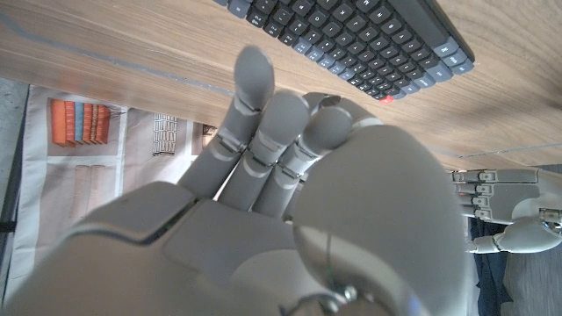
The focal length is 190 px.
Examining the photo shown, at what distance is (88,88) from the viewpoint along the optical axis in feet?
1.551

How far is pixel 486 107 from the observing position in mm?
341

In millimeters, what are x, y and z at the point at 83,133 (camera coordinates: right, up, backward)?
(-575, 82, -559)

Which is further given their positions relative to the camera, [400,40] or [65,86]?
[65,86]

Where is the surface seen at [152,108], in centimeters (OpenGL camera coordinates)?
(-37.2, 14.7, -55.0)

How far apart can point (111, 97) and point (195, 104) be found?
0.237 meters

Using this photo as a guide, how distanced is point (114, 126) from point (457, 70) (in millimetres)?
790

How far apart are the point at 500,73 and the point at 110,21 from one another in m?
0.520

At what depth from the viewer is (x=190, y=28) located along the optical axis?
251 mm

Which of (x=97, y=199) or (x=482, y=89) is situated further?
(x=97, y=199)

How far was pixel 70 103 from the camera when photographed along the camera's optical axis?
55.0cm

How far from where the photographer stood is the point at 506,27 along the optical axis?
19.9cm

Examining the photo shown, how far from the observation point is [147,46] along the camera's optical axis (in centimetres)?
29.3

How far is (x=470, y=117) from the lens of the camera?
0.380m

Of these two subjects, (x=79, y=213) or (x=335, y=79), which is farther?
(x=79, y=213)

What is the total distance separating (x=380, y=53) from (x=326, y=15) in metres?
0.079

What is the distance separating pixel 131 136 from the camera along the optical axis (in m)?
0.582

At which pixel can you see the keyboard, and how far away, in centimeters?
(352, 44), 21.0 centimeters
